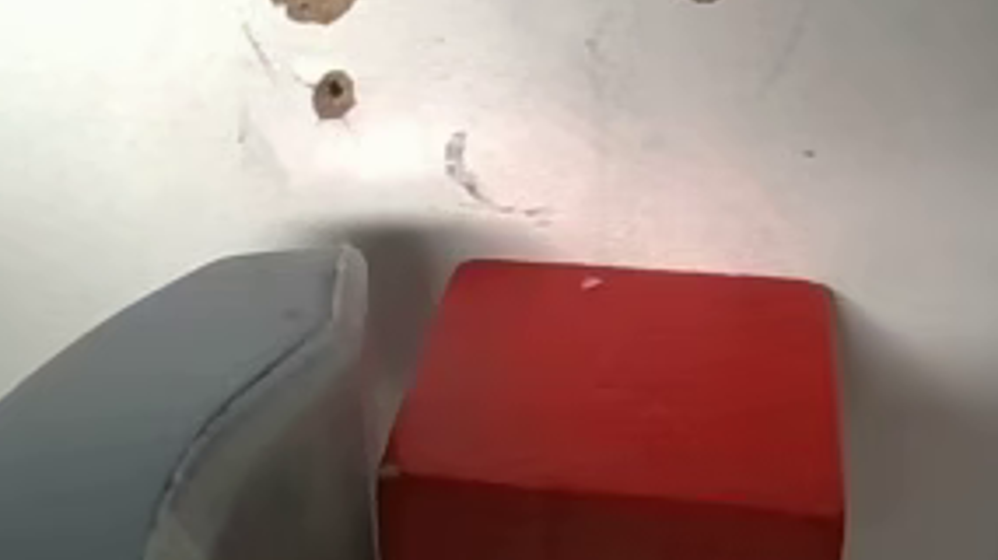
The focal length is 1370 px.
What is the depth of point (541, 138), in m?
0.143
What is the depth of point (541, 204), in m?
0.147
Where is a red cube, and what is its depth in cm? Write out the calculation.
Pixel: (614, 467)
Edges: (384, 520), (838, 550)
Apparent size = √((838 - 384)² + (550 - 520)²) = 455 px
True size ≈ 3.9 cm
Distance from the camera = focal length · true size / apparent size = 1370 · 3.9 / 455 = 11.7 cm
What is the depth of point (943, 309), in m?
0.143
